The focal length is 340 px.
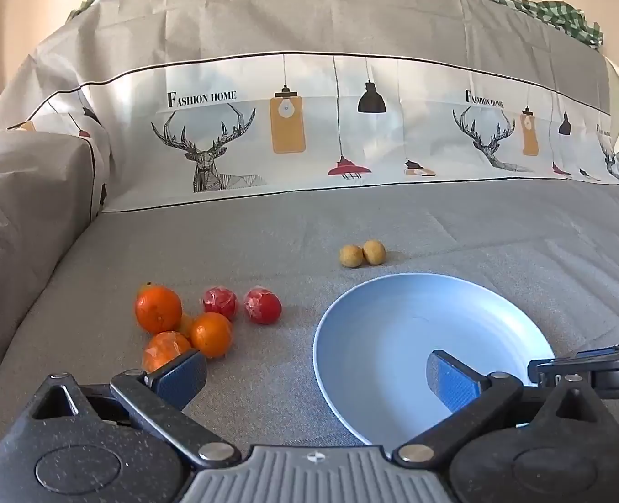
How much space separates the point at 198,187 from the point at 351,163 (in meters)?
0.28

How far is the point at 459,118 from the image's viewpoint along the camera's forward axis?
659mm

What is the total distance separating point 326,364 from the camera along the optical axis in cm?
23.3

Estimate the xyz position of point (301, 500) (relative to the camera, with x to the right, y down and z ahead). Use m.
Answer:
(-0.002, 0.041, 0.046)

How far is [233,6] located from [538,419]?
69.5 cm

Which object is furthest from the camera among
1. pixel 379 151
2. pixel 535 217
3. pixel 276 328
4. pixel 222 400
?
pixel 379 151

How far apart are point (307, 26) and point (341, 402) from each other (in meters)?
0.62

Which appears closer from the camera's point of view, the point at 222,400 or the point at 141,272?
the point at 222,400

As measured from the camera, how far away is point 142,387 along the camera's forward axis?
8.3 centimetres

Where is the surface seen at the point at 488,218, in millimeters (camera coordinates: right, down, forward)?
(273, -54, 470)

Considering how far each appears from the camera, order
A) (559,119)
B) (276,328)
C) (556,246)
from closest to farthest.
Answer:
(276,328) → (556,246) → (559,119)

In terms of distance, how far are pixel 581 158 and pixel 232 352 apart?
106.3 centimetres

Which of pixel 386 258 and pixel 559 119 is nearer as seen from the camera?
pixel 386 258

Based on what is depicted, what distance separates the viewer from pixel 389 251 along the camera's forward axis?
39.7 centimetres

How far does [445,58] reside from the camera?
610 millimetres

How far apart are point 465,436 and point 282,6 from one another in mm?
691

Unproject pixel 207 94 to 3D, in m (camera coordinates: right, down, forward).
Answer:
(-0.186, -0.286, 0.553)

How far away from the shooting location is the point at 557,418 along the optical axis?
0.06 metres

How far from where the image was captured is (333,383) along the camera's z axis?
223mm

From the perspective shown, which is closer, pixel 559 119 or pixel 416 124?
pixel 416 124

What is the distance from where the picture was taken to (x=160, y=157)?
0.56 metres

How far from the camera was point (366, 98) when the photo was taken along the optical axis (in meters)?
0.61

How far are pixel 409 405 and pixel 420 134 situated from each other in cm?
57.8
